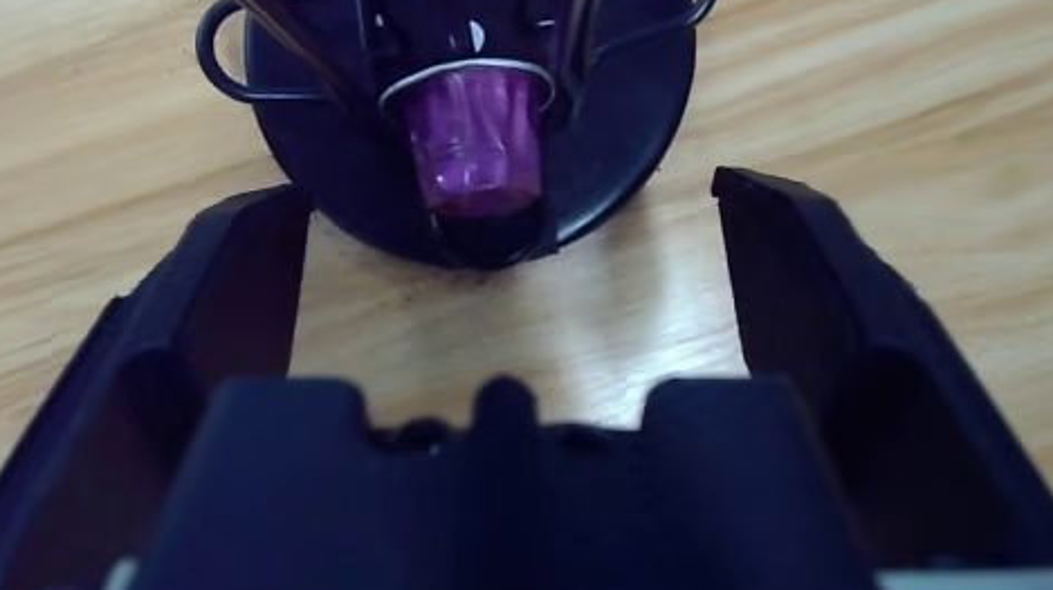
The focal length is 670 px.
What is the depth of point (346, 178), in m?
0.16
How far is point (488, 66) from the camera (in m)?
0.13
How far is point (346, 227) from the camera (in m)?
0.16
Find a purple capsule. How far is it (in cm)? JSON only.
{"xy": [474, 142], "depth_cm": 12.9}
